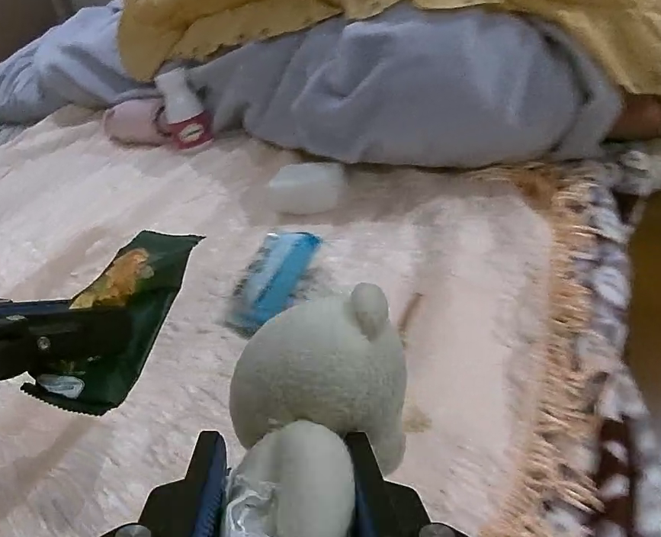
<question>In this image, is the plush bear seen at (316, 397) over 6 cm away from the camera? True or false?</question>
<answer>true</answer>
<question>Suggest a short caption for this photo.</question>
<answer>Grippers holding items above a fluffy blanket</answer>
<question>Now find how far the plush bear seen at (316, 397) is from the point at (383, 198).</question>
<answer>29.4 cm</answer>
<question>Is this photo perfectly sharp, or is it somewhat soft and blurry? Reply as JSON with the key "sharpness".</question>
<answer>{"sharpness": "somewhat soft and blurry"}</answer>
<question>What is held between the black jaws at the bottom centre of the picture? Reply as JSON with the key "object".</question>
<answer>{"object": "pale stuffed toy"}</answer>
